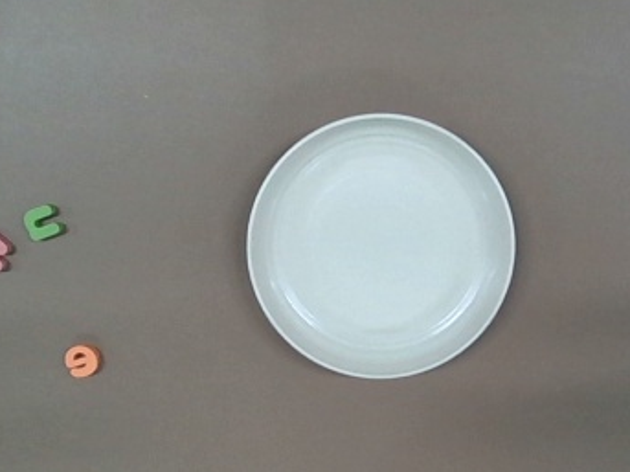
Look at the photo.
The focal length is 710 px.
The camera's distance to the pale round plate at 379,232 comes out to 544 mm.
The pale round plate at 379,232 is approximately 197 mm in width.
